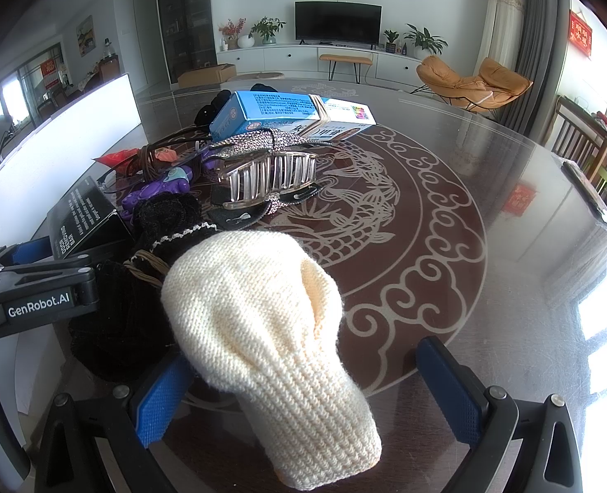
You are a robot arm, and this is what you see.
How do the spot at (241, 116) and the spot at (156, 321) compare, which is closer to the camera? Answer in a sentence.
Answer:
The spot at (241, 116) and the spot at (156, 321) differ in depth, and the closer of them is the spot at (156, 321).
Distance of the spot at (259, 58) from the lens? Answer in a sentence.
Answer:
The distance between the camera and the spot at (259, 58) comes out to 213.9 centimeters.
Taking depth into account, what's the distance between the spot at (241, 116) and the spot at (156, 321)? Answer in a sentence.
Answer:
The 3D distance between the spot at (241, 116) and the spot at (156, 321) comes to 11.6 centimeters.
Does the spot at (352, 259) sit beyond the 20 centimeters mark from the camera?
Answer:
nope
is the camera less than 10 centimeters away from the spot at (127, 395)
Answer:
yep
